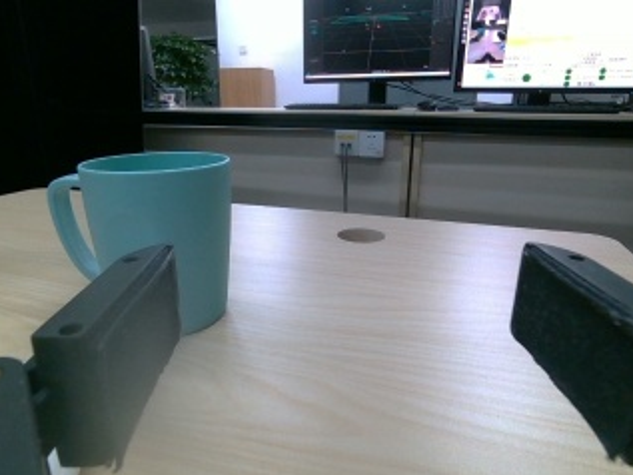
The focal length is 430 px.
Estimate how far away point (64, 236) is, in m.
0.27
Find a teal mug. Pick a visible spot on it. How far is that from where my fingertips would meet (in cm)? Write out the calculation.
Where the fingertips would meet: at (342, 272), depth ≈ 11.2 cm
Teal mug: at (154, 194), depth ≈ 22.2 cm
Forward = object depth - fingertip depth = 22.2 - 11.2 = 11.0 cm
Right of the fingertips ≈ -8.8 cm
Down from the fingertips ≈ -3.2 cm
Total distance = sqrt(forward^2 + right^2 + down^2) = sqrt(11.0^2 + (-8.8)^2 + (-3.2)^2) = 14.4 cm
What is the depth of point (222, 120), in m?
1.36
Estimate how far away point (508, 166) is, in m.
1.36
